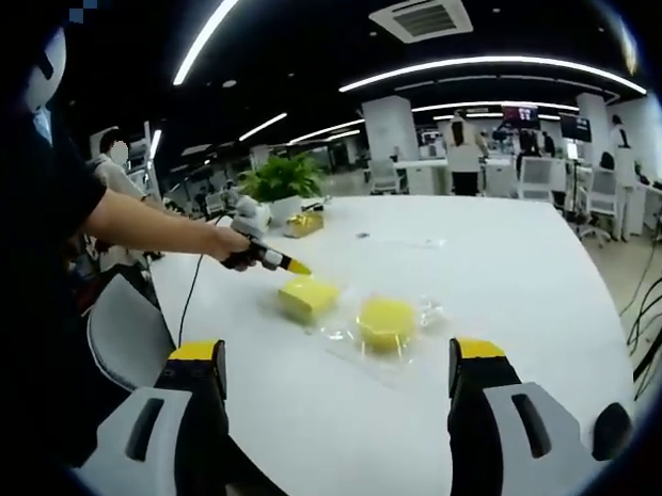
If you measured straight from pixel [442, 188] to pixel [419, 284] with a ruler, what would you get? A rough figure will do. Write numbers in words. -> Three hundred eleven centimetres.
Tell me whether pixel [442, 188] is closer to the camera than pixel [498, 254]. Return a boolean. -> False
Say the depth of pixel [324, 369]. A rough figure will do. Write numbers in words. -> Twenty-seven centimetres.
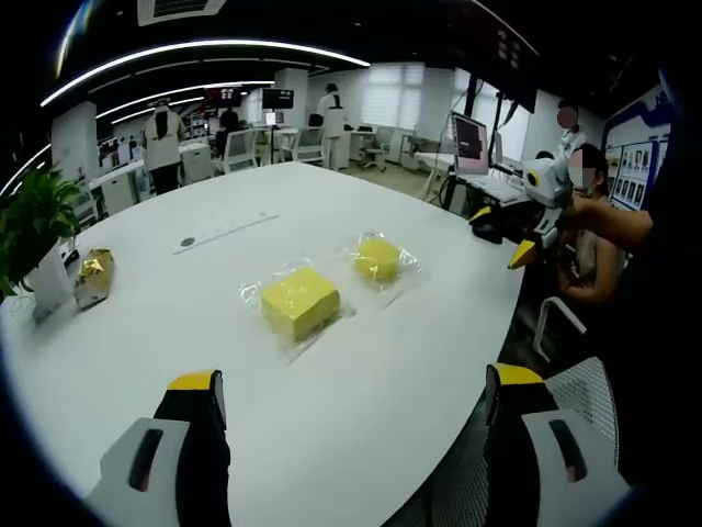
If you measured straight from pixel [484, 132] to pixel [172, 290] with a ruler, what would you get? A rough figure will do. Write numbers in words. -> One hundred twenty centimetres.
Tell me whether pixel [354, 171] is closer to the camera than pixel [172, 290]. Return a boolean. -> False
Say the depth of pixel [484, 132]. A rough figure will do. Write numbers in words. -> Eighty centimetres.
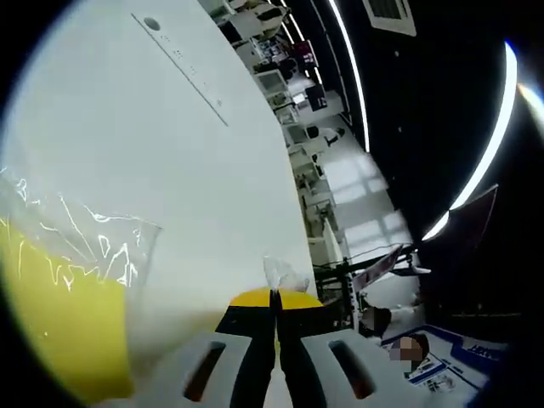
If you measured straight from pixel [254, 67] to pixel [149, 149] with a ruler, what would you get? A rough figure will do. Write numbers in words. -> Two hundred eighty-nine centimetres.
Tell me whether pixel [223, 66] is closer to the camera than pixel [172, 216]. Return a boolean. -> False
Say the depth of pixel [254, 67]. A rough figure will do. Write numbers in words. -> Two hundred sixteen centimetres.
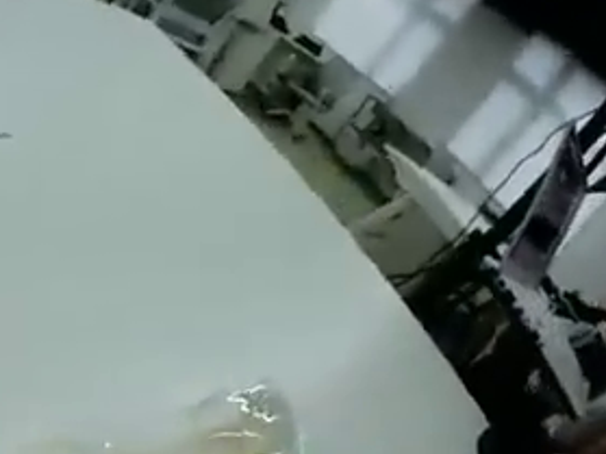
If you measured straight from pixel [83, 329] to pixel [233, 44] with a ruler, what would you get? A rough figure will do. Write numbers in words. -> Three hundred forty-seven centimetres.
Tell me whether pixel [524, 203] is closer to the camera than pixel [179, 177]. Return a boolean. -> False
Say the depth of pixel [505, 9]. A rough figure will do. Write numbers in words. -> Four hundred thirteen centimetres.
